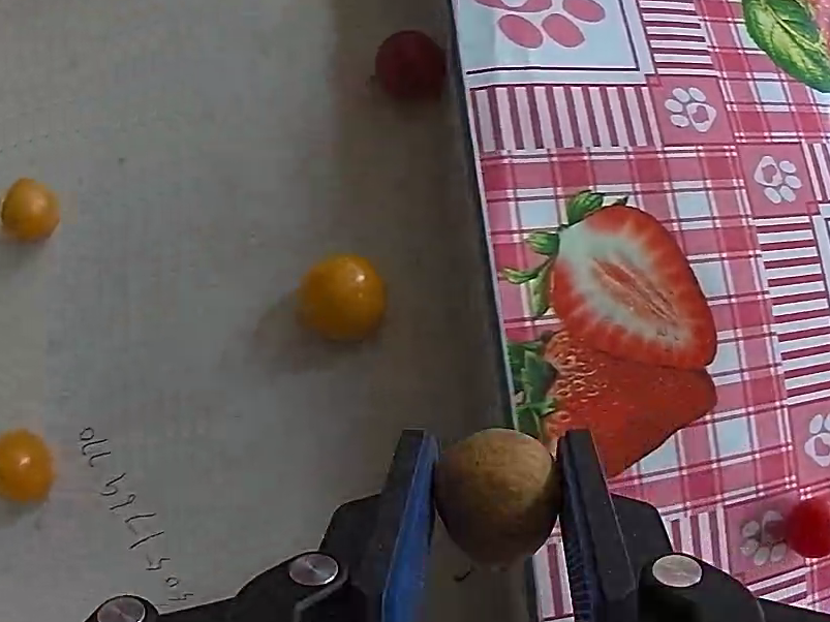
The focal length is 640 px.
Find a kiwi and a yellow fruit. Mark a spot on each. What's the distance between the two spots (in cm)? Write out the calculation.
Kiwi: at (493, 481), depth ≈ 11.0 cm
Yellow fruit: at (338, 300), depth ≈ 16.5 cm
Difference across the image ≈ 5.1 cm
Depth difference = 16.5 - 11.0 = 5.5 cm
Total distance = sqrt(difference across the image^2 + depth difference^2) = sqrt(5.1^2 + 5.5^2) = 7.5 cm
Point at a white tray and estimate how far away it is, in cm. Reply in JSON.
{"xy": [155, 38], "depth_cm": 19.5}
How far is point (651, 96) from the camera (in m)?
0.218
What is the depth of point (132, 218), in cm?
18.0
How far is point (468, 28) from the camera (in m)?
0.215
